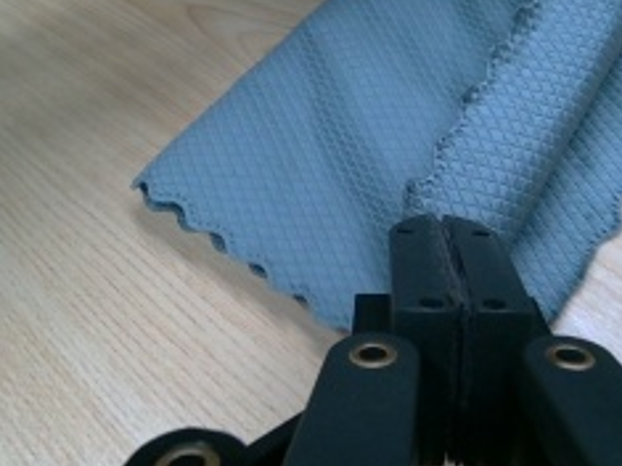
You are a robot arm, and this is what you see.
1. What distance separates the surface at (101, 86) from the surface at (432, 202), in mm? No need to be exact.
136mm
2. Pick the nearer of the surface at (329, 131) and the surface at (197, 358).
the surface at (197, 358)
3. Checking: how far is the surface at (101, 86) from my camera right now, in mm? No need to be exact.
207mm
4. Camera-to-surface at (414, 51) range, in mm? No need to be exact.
173mm
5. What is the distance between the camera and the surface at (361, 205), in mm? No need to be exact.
137mm
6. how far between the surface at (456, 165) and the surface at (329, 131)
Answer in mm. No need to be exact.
46mm
